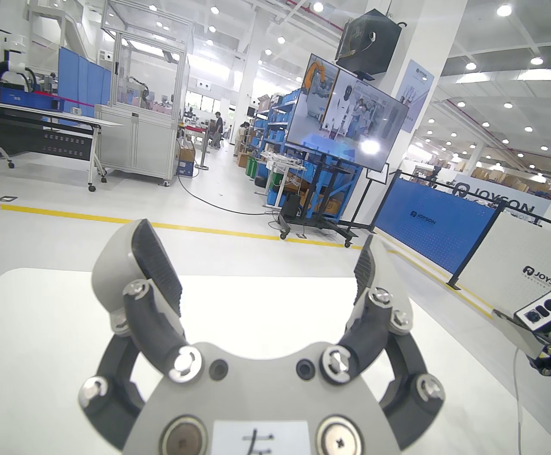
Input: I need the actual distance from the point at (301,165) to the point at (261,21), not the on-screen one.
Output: roughly 417 centimetres
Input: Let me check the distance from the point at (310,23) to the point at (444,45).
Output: roughly 290 centimetres
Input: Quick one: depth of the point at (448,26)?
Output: roughly 237 centimetres
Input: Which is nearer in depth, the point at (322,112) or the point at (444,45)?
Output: the point at (322,112)
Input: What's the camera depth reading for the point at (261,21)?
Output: roughly 457 centimetres
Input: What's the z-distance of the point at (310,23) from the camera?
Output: roughly 413 centimetres
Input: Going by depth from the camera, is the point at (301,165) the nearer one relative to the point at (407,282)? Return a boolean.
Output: false
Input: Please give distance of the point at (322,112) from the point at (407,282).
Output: roughly 202 centimetres
